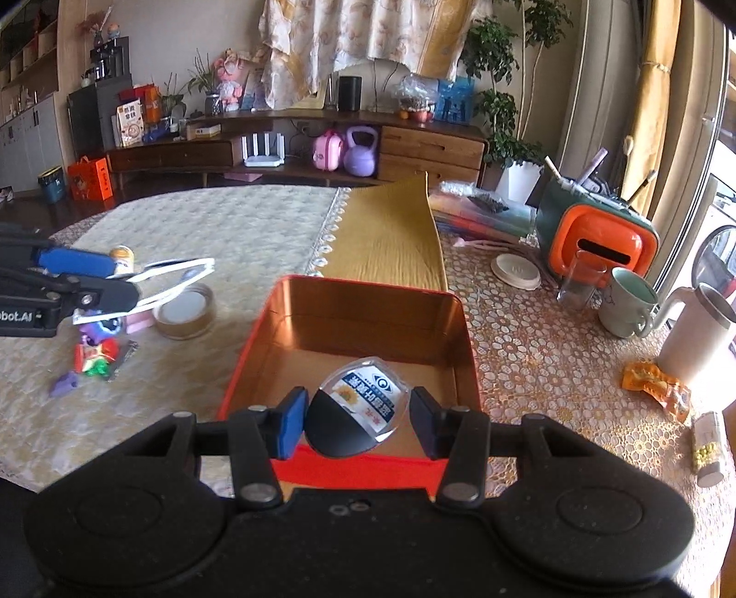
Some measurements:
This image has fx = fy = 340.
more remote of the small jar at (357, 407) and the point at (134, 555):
small jar at (357, 407)
